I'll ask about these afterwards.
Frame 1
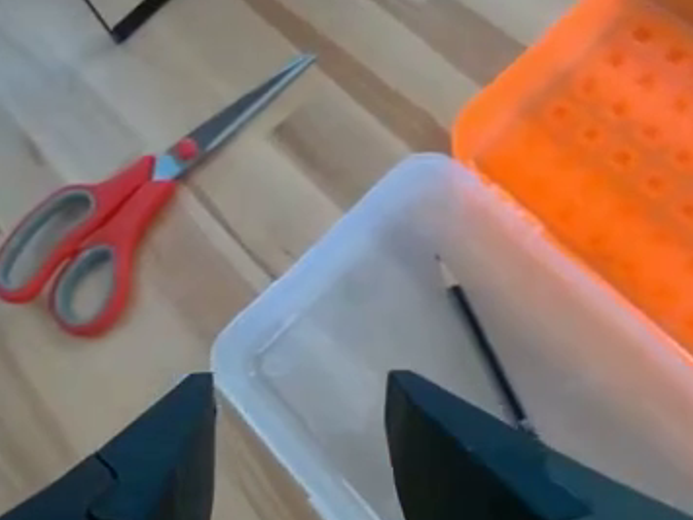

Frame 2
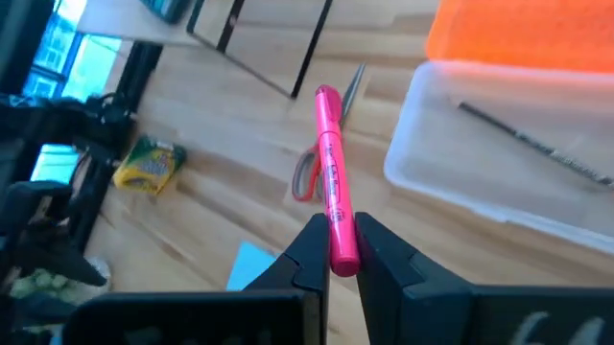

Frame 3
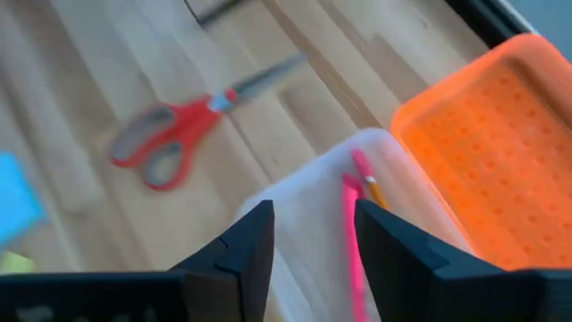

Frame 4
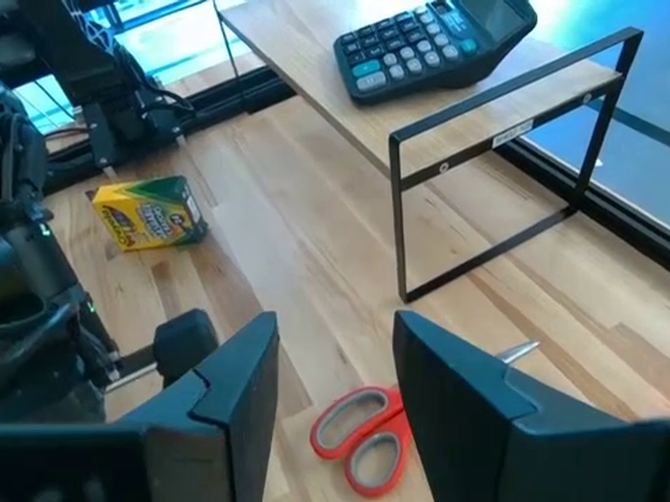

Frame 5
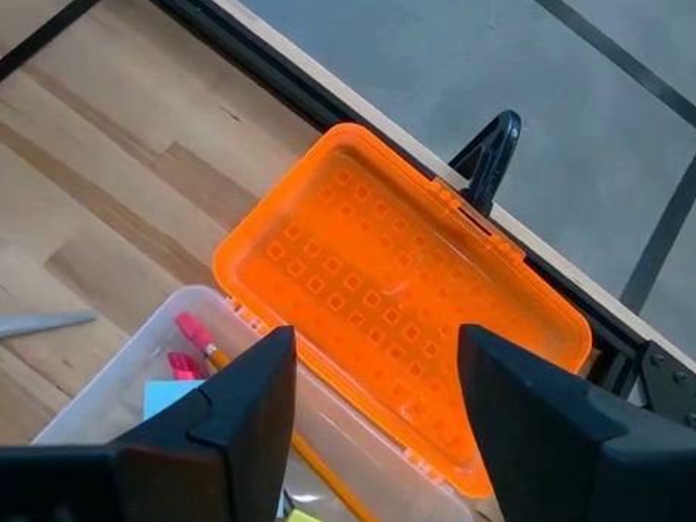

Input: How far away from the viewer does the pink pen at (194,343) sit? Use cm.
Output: approximately 29.0 cm
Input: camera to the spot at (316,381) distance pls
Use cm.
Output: approximately 30.6 cm
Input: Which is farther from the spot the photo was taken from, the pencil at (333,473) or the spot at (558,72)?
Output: the spot at (558,72)
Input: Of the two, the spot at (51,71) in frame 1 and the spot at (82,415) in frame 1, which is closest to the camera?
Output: the spot at (82,415) in frame 1
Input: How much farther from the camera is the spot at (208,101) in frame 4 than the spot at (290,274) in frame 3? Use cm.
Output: 43.9 cm
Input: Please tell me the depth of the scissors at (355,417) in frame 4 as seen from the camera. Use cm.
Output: approximately 35.2 cm
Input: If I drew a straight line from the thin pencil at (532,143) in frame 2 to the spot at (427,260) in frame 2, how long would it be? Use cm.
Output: approximately 29.1 cm
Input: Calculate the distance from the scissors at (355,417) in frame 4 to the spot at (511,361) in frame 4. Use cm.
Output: approximately 13.2 cm
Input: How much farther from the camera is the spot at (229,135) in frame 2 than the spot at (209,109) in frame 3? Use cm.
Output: 24.4 cm
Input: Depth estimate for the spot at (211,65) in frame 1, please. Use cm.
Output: approximately 33.2 cm
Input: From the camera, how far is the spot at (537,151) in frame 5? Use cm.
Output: approximately 138.8 cm
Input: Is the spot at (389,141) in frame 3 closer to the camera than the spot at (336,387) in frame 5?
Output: yep
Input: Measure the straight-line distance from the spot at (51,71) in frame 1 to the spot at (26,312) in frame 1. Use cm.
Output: approximately 13.9 cm
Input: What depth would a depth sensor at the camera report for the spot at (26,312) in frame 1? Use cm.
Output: approximately 30.0 cm
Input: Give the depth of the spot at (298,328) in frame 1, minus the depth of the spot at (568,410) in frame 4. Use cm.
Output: 22.5 cm
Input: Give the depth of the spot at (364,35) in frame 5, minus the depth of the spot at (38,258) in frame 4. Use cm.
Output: 106.4 cm
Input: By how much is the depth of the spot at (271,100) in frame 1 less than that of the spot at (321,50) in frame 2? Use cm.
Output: 12.1 cm
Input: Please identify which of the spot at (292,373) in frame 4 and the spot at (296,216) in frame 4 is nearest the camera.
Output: the spot at (292,373) in frame 4
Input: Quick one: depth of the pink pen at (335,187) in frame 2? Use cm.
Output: approximately 11.1 cm
